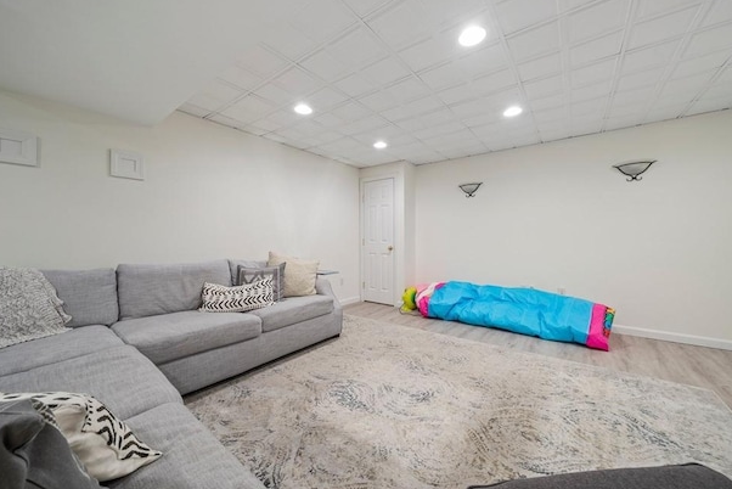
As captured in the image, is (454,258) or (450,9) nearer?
(450,9)

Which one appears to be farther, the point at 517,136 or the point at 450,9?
the point at 517,136

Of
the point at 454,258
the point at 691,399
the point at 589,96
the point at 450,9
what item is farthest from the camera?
the point at 454,258

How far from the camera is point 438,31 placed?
5.74ft

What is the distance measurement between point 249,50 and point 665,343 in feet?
16.4

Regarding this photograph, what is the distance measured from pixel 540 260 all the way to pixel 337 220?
3182 millimetres

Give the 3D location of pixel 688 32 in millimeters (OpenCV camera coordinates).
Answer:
(2114, -1387, 1699)

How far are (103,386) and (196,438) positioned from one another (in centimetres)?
63

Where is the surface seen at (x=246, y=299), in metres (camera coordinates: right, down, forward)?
(-1.11, 0.52, 2.55)

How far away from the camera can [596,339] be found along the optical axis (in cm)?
280

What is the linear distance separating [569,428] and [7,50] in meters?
4.06

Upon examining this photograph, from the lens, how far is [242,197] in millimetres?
3409

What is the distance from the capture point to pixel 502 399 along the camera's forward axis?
6.35 ft

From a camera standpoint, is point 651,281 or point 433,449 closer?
point 433,449

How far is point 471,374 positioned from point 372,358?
0.89m

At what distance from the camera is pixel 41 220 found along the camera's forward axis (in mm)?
2189

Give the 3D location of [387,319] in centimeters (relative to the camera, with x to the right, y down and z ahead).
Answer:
(32, 107, 388)

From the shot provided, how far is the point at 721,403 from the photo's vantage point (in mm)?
1845

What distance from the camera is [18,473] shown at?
405 millimetres

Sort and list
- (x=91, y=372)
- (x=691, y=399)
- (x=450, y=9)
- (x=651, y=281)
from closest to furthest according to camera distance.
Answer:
(x=91, y=372)
(x=450, y=9)
(x=691, y=399)
(x=651, y=281)

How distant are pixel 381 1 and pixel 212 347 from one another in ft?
8.36

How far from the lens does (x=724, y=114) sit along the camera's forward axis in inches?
108

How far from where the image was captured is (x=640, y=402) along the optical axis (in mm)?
1886
